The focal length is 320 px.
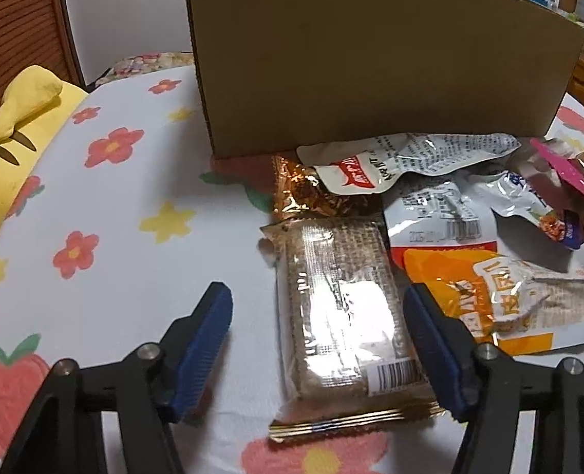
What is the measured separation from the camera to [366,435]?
0.103m

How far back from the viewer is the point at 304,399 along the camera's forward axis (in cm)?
10.0

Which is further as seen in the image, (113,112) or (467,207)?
(113,112)

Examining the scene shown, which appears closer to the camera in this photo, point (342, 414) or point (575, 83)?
point (342, 414)

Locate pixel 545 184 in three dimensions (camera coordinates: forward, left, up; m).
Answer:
(0.168, -0.179, 0.033)

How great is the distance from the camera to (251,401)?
114 mm

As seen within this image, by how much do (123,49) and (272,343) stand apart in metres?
2.226

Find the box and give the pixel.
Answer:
[383,60]

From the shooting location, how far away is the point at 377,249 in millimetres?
136

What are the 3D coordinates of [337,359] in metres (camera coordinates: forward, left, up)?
(0.105, -0.015, -0.043)

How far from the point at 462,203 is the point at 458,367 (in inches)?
4.37

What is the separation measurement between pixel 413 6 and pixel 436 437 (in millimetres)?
211

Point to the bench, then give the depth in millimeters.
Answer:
(127,276), 150 millimeters

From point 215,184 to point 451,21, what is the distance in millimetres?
179

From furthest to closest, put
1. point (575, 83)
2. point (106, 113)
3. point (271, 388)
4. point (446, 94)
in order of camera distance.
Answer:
point (575, 83), point (106, 113), point (446, 94), point (271, 388)

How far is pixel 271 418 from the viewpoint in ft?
0.359

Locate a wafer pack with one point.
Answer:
[347,317]

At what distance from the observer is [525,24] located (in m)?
0.132

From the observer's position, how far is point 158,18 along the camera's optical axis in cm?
149.1

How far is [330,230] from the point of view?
0.142m
